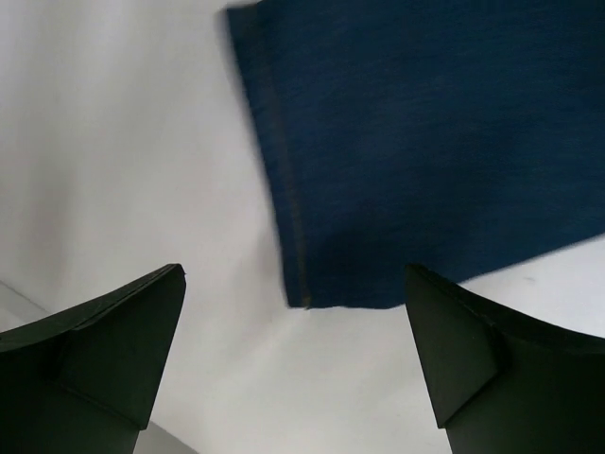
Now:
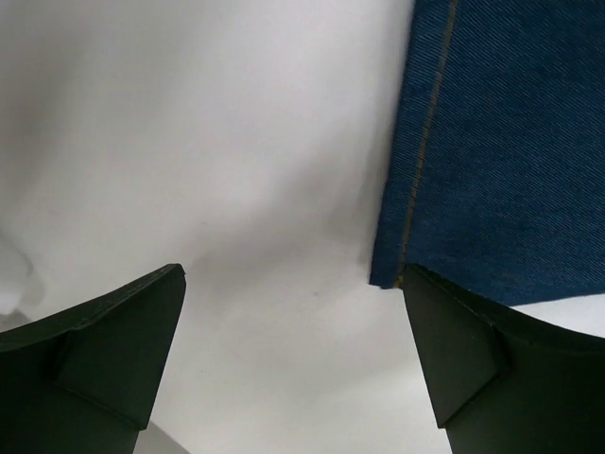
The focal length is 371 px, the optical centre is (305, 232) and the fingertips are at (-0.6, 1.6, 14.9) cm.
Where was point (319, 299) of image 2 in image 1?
[272, 325]
